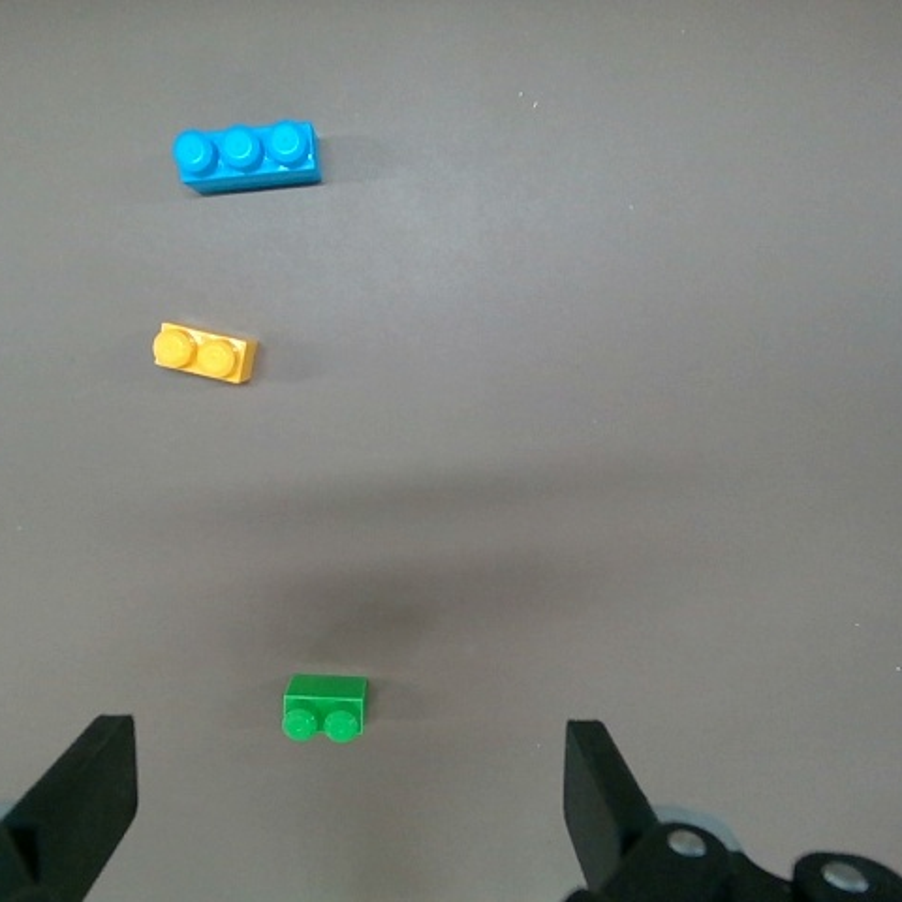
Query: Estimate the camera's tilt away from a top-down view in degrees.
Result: 9°
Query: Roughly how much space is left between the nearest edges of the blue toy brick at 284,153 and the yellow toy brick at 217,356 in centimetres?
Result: 9.4 centimeters
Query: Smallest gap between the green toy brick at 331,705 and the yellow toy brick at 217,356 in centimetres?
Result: 24.2 centimeters
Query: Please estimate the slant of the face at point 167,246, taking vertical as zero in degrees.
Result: 90°
